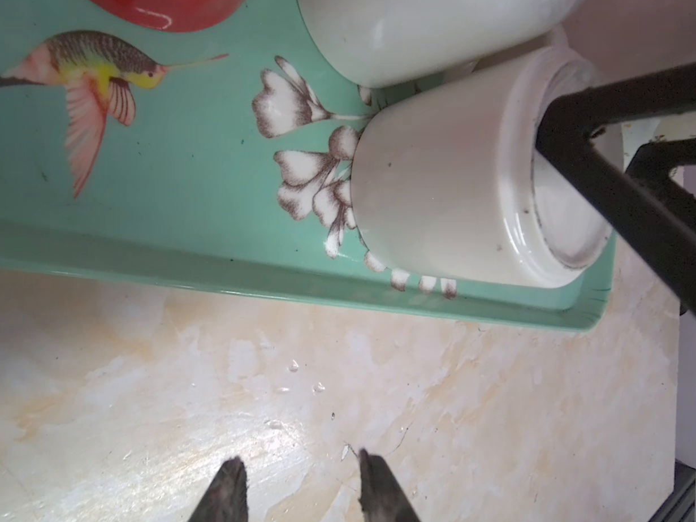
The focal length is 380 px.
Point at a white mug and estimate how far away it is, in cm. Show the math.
Pixel: (405, 8)
Endpoints: (302, 15), (566, 15)
Size in the image = 566 - 302 = 264 px
Actual size: about 9.8 cm
Depth = focal length * actual size / size in the image = 380 * 9.8 / 264 = 14.1 cm
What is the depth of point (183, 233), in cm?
14.5
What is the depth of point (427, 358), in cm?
22.9
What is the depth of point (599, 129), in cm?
11.5
